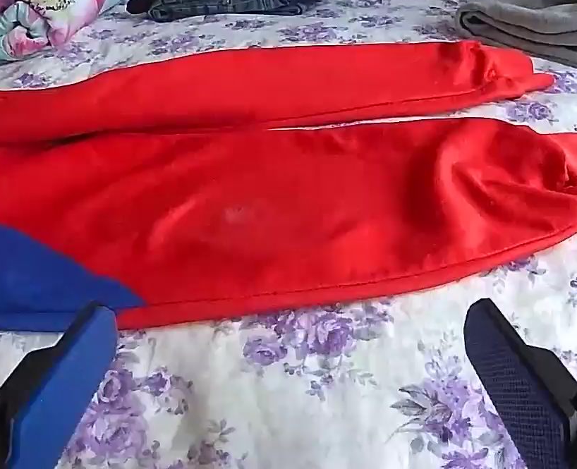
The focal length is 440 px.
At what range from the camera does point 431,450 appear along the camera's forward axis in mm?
133

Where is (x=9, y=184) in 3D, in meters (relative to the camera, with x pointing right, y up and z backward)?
(-0.199, 0.030, -0.263)

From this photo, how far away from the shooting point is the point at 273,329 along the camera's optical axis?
0.585 ft

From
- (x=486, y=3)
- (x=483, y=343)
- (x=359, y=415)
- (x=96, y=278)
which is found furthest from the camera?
(x=486, y=3)

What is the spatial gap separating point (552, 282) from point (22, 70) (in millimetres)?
566

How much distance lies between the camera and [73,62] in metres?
0.466

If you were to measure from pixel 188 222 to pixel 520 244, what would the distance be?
0.172 metres

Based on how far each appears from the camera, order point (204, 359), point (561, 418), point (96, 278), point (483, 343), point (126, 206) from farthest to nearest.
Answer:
point (126, 206), point (96, 278), point (204, 359), point (483, 343), point (561, 418)

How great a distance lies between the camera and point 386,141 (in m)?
0.263

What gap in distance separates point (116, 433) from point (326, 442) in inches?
3.10

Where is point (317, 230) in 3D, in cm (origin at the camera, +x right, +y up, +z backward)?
(1.4, 0.2, -21.5)

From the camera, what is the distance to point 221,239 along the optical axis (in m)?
0.217

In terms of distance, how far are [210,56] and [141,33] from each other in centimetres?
29.7

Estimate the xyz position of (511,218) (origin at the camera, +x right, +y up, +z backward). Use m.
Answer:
(0.114, 0.006, -0.201)

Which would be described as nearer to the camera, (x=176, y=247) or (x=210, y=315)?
(x=210, y=315)

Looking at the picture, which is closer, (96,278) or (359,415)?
(359,415)

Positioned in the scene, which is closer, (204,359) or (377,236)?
(204,359)

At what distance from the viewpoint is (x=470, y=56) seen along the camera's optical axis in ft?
1.118

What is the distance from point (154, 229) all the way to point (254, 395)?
0.368 ft

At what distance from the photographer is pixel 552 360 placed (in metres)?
0.076

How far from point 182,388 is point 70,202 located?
0.516ft

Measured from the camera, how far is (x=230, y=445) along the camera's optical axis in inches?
5.57

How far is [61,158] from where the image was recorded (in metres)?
0.278
